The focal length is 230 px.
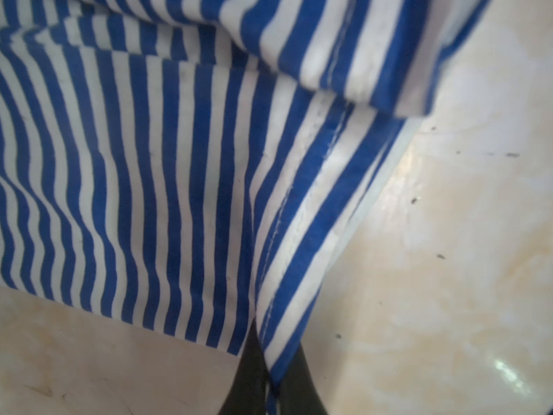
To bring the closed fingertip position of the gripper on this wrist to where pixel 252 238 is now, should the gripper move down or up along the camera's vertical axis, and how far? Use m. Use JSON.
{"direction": "up", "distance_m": 0.038}

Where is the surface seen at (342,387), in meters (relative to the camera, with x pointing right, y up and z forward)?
(0.029, -0.075, 0.107)

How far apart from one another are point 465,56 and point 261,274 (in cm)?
7.9

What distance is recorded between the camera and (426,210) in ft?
0.25

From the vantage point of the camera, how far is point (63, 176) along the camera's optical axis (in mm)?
87

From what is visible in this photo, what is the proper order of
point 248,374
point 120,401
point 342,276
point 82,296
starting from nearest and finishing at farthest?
1. point 248,374
2. point 342,276
3. point 82,296
4. point 120,401

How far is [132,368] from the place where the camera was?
0.12m

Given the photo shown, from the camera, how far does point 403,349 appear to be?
0.10 metres

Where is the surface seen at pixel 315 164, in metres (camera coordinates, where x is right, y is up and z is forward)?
(0.011, 0.011, 0.067)

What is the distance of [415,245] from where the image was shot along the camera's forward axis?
8.0 centimetres

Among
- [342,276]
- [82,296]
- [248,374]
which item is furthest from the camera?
[82,296]

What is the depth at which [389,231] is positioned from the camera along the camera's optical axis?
8.0 centimetres

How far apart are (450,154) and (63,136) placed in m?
0.13

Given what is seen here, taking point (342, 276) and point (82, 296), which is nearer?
point (342, 276)

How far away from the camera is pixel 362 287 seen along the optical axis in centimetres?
8.8

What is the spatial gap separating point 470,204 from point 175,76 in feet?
0.33

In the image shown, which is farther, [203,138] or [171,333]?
[171,333]

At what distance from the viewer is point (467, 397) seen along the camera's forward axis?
99 mm

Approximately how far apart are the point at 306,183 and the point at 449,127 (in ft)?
0.14

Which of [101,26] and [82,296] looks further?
[82,296]

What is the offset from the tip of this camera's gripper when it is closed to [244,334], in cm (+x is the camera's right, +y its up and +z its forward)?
(-1.0, -0.4, 0.8)

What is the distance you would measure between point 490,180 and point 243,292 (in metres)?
0.09

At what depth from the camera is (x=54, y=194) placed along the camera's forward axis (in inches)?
3.55

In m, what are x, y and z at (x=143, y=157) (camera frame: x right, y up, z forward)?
(-0.050, 0.017, 0.083)

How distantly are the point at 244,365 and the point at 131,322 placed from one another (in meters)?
0.07

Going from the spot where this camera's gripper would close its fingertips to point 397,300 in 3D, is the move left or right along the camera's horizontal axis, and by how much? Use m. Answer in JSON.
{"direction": "right", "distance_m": 0.049}

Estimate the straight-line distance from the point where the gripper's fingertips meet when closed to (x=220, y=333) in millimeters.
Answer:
24
